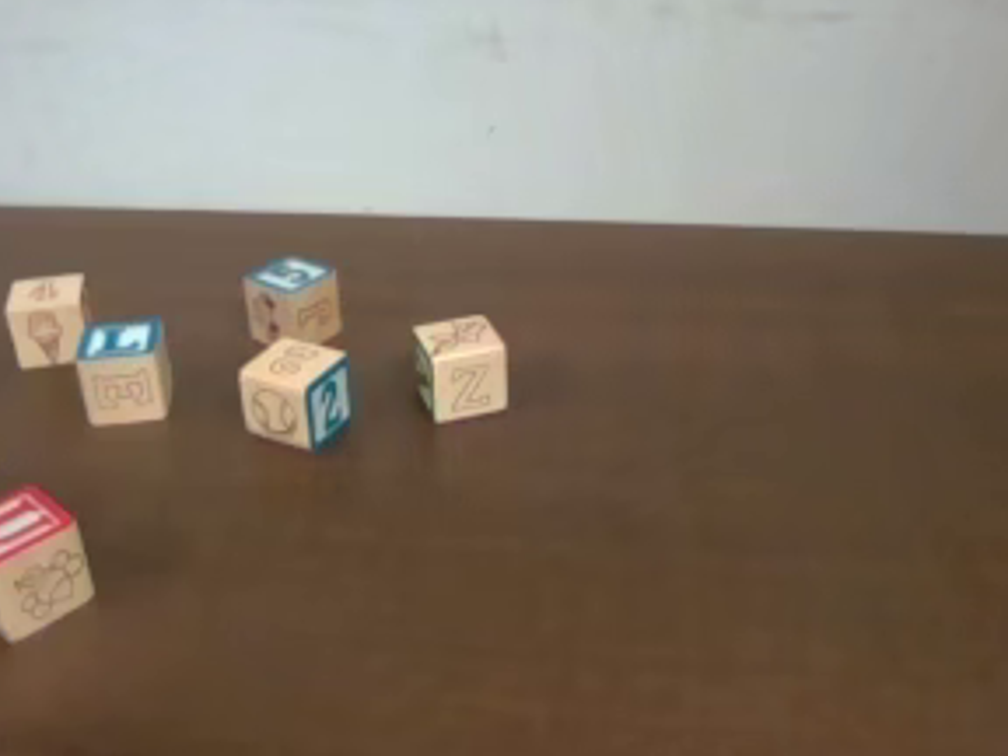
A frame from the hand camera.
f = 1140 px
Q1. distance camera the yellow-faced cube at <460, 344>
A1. 17.6 inches

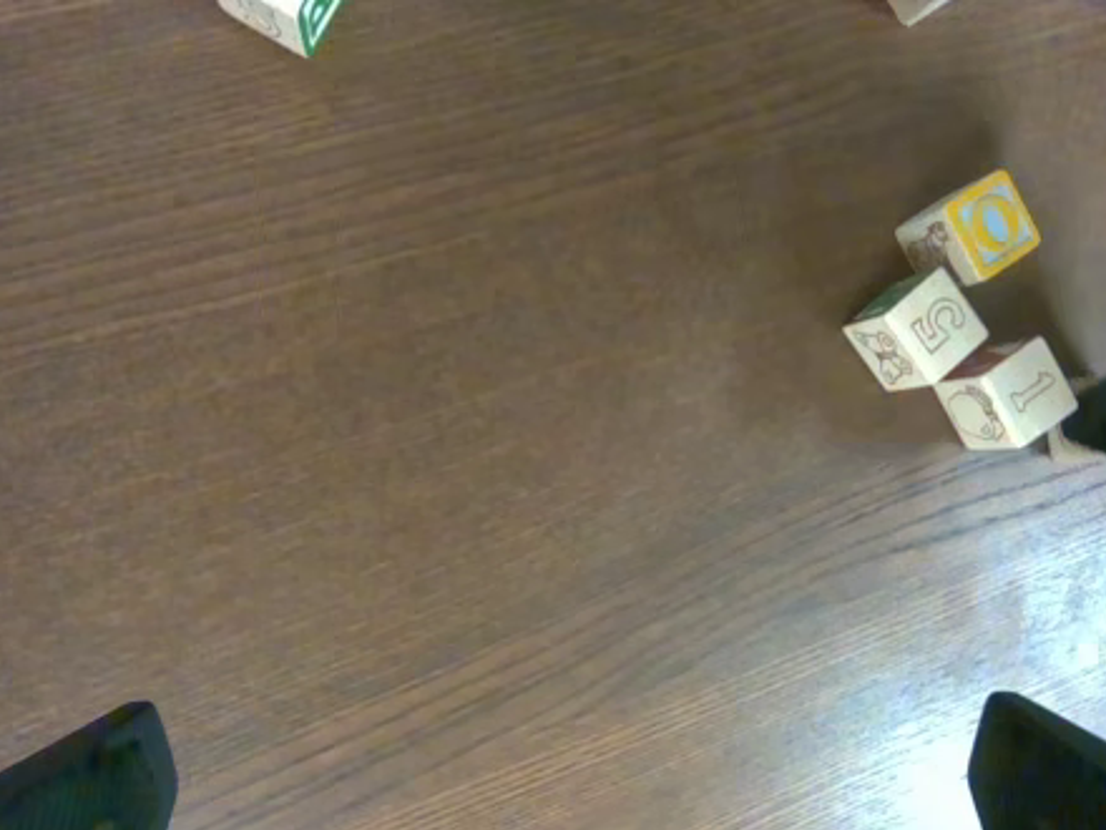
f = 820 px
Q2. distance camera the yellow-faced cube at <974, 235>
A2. 11.3 inches

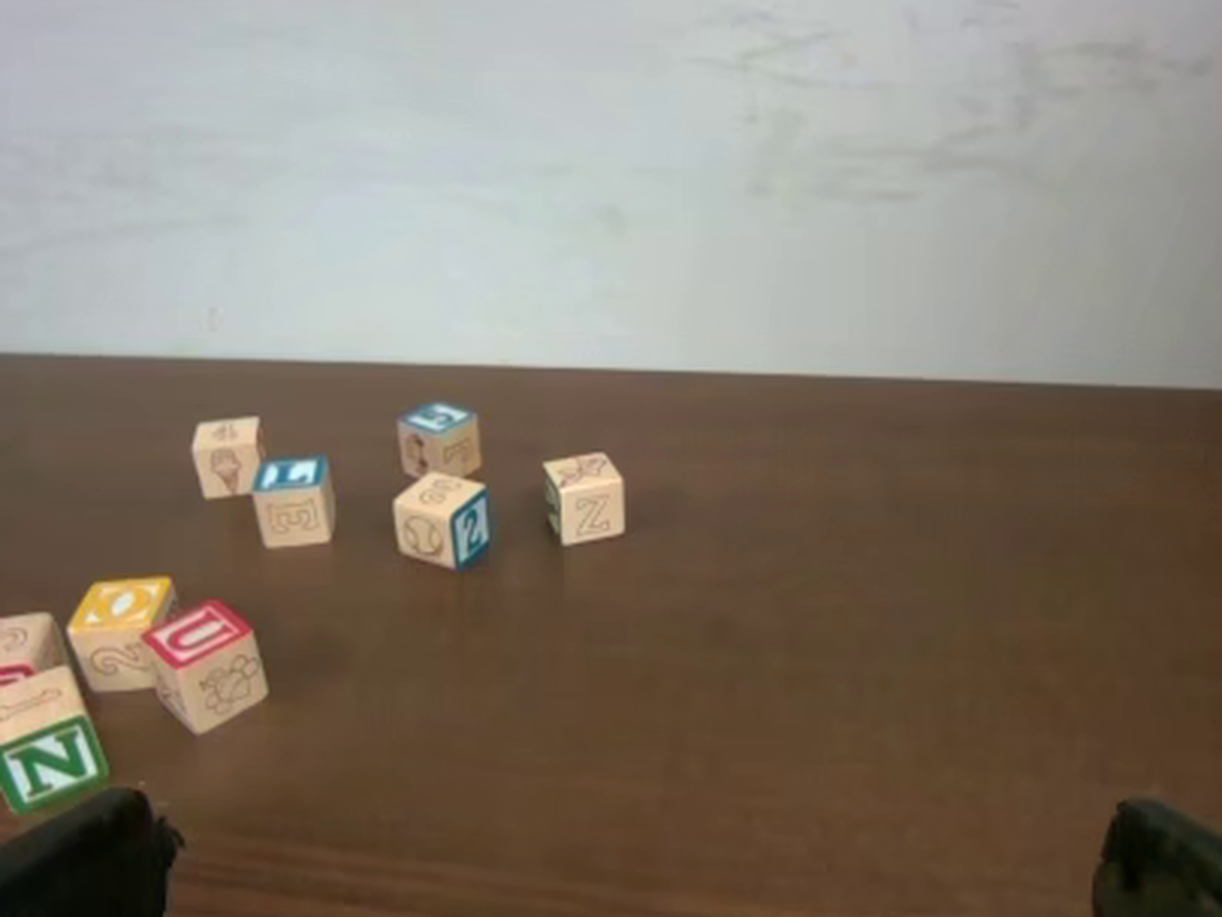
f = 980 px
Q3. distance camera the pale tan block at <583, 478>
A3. 17.6 inches

